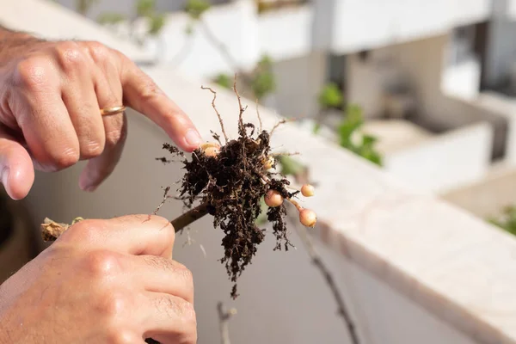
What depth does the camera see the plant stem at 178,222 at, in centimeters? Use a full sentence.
The distance between the lens and the plant stem at 178,222 is 66.9 cm.

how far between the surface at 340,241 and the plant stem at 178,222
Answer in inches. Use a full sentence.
The surface at 340,241 and the plant stem at 178,222 are 8.8 in apart.

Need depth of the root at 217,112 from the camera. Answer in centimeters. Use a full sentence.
The root at 217,112 appears at a camera distance of 69.5 cm.

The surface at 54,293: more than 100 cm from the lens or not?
Nope

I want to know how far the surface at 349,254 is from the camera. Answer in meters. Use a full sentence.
The surface at 349,254 sits 0.846 m from the camera.

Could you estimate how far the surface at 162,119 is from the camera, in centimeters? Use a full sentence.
In this image, the depth of the surface at 162,119 is roughly 75.3 cm.

